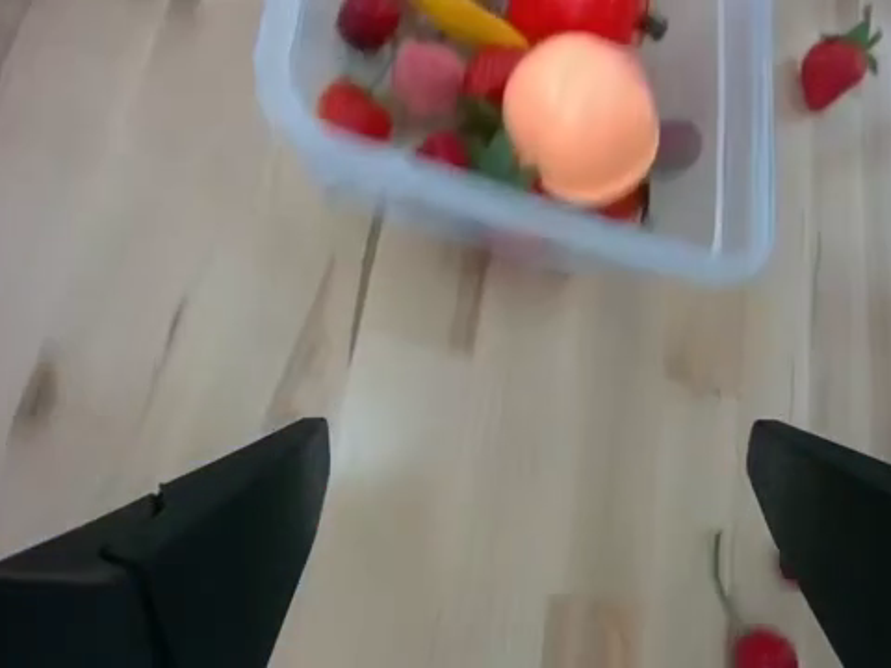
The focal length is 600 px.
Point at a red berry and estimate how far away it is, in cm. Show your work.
Pixel: (353, 112)
Edges: (322, 96), (389, 122)
Size in the image = √((389 - 322)² + (122 - 96)²) = 72 px
Actual size ≈ 2.4 cm
Distance from the camera = focal length · actual size / size in the image = 600 · 2.4 / 72 = 20.0 cm
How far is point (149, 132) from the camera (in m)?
0.194
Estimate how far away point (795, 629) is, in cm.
26.4
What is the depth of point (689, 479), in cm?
25.6
